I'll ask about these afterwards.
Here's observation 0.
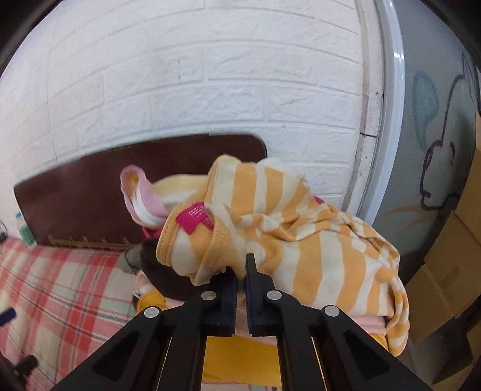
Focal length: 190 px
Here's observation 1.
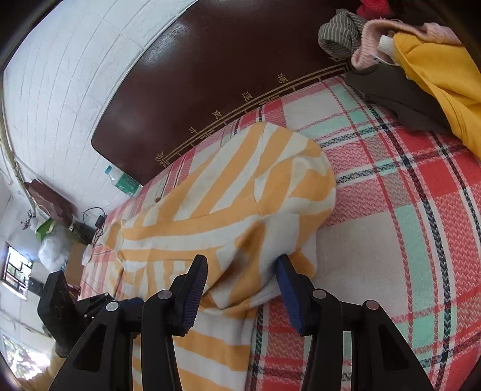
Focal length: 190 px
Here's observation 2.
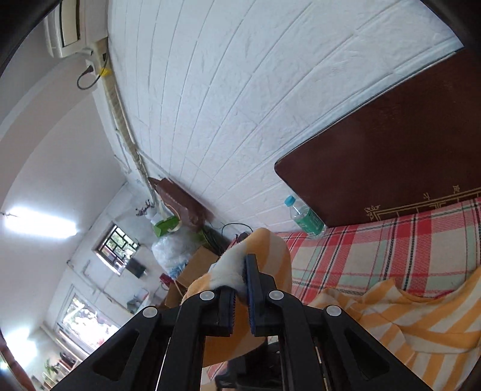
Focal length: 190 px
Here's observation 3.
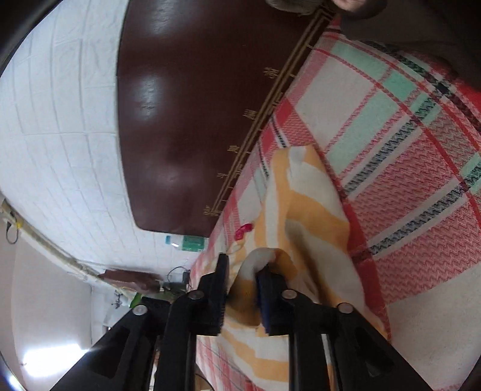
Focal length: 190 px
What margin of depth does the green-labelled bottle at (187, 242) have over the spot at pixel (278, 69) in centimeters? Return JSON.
{"result_cm": 42.3}
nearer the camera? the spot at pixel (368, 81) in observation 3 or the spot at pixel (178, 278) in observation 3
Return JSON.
{"result": "spot at pixel (368, 81) in observation 3"}
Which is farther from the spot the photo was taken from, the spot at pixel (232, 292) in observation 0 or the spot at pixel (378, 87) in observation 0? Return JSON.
{"result": "spot at pixel (378, 87) in observation 0"}
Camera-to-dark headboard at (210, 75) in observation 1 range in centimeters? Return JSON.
{"result_cm": 27.4}
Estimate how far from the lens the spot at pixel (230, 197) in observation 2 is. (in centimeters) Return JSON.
{"result_cm": 77.1}
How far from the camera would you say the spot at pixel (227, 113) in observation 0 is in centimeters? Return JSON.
{"result_cm": 26.3}
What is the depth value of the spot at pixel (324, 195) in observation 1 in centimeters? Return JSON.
{"result_cm": 14.0}
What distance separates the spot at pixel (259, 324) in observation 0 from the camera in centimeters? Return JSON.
{"result_cm": 6.8}
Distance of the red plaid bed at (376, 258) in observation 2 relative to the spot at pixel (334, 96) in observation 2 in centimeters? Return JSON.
{"result_cm": 31.4}
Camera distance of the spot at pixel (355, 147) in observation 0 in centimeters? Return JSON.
{"result_cm": 29.3}
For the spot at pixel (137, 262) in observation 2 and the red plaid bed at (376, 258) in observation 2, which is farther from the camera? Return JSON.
{"result": "spot at pixel (137, 262) in observation 2"}
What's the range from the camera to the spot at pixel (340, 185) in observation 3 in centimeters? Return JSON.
{"result_cm": 12.8}
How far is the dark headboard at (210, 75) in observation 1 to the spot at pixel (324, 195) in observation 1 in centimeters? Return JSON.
{"result_cm": 29.8}
